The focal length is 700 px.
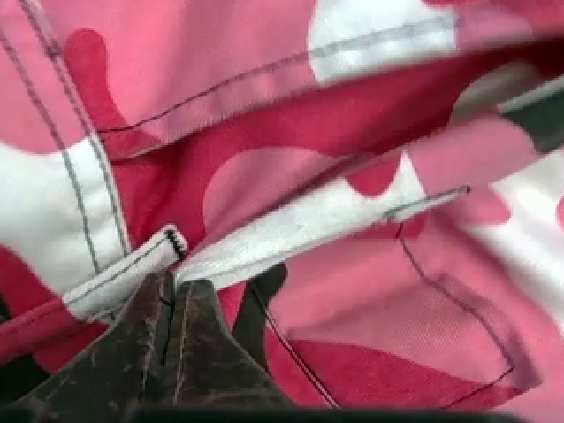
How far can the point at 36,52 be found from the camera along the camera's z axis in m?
0.148

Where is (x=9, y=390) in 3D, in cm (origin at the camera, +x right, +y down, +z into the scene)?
(-6.1, 4.0, 14.9)

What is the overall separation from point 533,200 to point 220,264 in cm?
10.9

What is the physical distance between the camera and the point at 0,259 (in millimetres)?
147

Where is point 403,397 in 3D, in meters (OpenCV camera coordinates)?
(0.033, 0.050, 0.192)

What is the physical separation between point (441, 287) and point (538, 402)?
0.143 feet

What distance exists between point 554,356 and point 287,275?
0.271 ft

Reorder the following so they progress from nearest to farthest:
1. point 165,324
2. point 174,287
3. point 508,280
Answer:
point 165,324 → point 174,287 → point 508,280

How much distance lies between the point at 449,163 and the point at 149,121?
67 millimetres

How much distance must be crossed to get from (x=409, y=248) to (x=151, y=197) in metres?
0.083

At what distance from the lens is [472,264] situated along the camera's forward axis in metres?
0.207

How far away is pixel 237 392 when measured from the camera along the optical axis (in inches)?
3.34

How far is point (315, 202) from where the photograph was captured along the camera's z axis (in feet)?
0.499

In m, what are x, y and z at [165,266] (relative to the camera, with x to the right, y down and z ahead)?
(-0.026, 0.012, 0.152)

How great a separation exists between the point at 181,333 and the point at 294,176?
0.202ft

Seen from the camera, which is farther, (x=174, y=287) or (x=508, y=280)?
(x=508, y=280)

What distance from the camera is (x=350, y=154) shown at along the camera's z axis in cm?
16.6

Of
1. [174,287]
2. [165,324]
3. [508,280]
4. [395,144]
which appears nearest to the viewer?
[165,324]

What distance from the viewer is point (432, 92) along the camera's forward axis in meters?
0.168

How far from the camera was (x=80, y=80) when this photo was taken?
150 millimetres

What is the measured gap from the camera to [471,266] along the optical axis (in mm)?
207

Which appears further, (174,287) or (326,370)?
(326,370)

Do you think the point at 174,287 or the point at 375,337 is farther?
the point at 375,337
